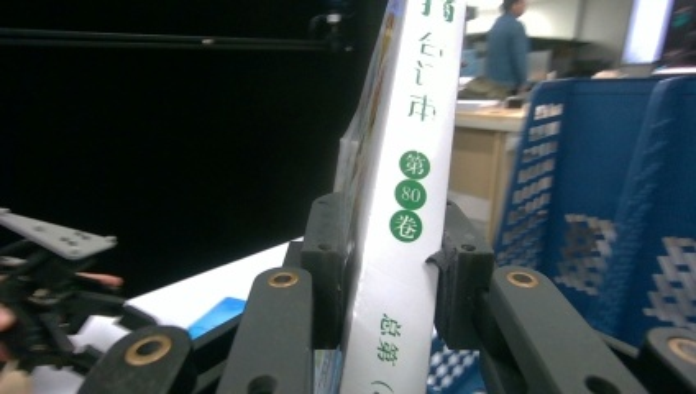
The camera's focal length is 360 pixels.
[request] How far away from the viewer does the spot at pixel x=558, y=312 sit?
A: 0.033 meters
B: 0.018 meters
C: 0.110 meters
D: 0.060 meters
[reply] D: 0.060 meters
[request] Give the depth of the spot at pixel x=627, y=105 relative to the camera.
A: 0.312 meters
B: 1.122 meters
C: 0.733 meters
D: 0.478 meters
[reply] A: 0.312 meters
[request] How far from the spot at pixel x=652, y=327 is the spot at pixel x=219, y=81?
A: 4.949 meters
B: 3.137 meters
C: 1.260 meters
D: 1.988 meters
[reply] C: 1.260 meters
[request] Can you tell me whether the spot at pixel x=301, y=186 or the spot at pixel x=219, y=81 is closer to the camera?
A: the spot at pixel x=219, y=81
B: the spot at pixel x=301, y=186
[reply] A: the spot at pixel x=219, y=81
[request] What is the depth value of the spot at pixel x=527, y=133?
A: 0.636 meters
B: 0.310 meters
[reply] B: 0.310 meters
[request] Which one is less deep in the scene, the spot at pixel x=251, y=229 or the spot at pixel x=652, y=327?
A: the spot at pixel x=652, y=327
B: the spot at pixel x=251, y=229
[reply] A: the spot at pixel x=652, y=327
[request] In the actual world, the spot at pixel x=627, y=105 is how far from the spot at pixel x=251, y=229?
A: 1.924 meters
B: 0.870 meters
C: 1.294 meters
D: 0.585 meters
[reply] C: 1.294 meters
